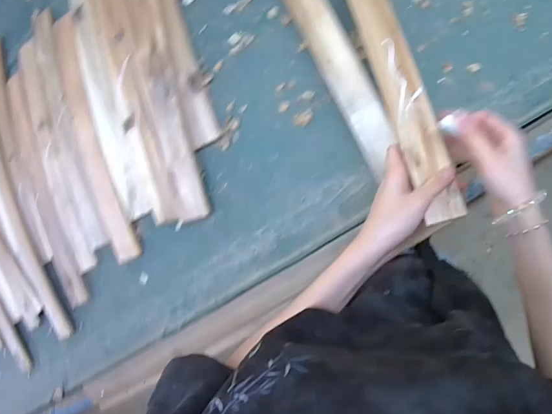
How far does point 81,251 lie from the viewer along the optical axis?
59.1cm

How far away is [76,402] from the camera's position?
2.163 ft

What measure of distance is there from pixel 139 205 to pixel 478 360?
494 mm

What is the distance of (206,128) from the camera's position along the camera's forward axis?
0.53 meters

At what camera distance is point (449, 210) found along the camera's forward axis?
0.35 meters

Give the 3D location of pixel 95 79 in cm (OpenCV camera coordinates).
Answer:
(-28.9, -19.2, 55.1)

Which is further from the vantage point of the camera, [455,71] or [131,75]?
[131,75]

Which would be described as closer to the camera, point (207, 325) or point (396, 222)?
point (396, 222)

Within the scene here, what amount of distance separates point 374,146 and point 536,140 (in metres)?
0.26

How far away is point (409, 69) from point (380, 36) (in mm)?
56

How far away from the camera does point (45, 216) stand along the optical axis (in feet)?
1.97

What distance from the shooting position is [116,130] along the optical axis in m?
0.55

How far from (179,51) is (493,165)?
0.43 metres

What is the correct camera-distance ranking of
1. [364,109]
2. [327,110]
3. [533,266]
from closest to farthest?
[533,266] → [364,109] → [327,110]

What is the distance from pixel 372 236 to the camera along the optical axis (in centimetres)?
33.7

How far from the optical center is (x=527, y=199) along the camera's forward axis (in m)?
0.29

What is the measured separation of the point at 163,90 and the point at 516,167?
44.9 cm

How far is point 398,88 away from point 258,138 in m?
0.21

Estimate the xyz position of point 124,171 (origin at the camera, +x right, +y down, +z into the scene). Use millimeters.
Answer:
(-227, -52, 558)

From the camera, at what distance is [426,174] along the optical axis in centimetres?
36.4

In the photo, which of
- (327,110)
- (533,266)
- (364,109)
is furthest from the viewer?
(327,110)

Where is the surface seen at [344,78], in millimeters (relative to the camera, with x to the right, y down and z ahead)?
(80, -157, 464)
